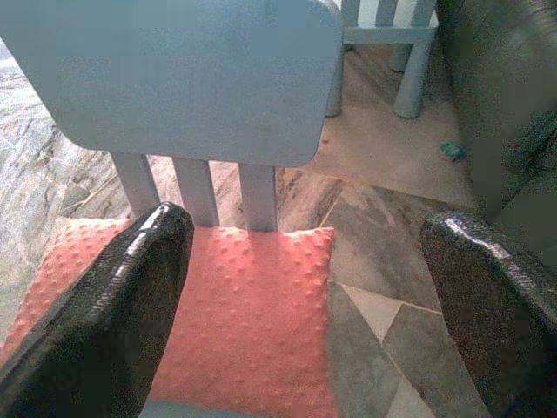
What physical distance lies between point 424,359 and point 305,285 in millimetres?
444

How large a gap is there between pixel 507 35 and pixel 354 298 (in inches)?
23.93

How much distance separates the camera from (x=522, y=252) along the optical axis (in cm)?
7.2

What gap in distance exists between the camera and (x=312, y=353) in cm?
37.7

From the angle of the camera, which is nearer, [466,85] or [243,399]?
[243,399]

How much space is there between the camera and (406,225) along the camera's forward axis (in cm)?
86.1

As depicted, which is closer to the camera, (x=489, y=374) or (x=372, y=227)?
(x=489, y=374)

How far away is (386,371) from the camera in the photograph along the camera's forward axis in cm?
69.5

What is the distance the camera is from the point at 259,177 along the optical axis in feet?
1.424

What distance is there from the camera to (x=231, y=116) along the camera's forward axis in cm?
37.6

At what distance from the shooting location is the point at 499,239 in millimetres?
76

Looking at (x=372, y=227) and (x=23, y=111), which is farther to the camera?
(x=23, y=111)

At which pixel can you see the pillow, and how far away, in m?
(248,323), 0.381 m

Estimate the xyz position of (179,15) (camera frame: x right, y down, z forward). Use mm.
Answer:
(-93, -174, 315)

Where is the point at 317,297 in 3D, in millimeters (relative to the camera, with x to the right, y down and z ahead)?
(40, 102, 402)

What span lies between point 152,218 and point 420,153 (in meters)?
0.996

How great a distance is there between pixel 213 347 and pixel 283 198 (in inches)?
22.62

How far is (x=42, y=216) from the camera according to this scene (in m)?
0.936
